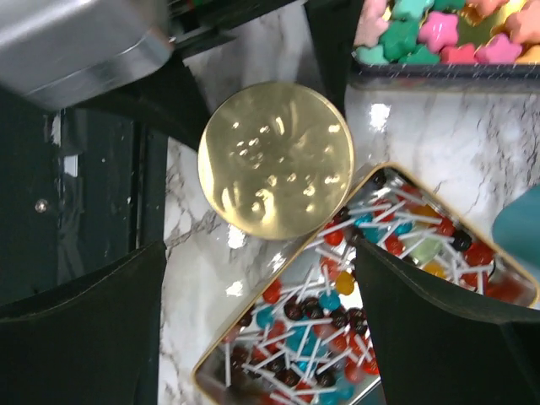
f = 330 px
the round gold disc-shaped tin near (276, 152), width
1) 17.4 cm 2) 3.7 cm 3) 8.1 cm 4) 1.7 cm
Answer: 3) 8.1 cm
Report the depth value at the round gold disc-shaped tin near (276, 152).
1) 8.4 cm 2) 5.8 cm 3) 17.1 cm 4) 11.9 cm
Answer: 3) 17.1 cm
